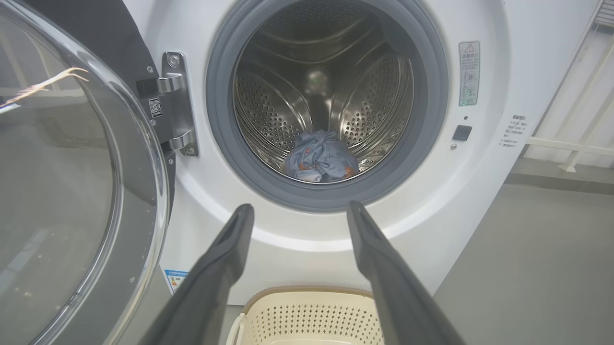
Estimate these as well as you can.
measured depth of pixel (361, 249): 8.2 cm
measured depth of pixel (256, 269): 46.2 cm
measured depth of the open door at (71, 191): 20.3 cm
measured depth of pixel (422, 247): 43.1 cm
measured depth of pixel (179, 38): 28.8 cm
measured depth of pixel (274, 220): 42.7 cm
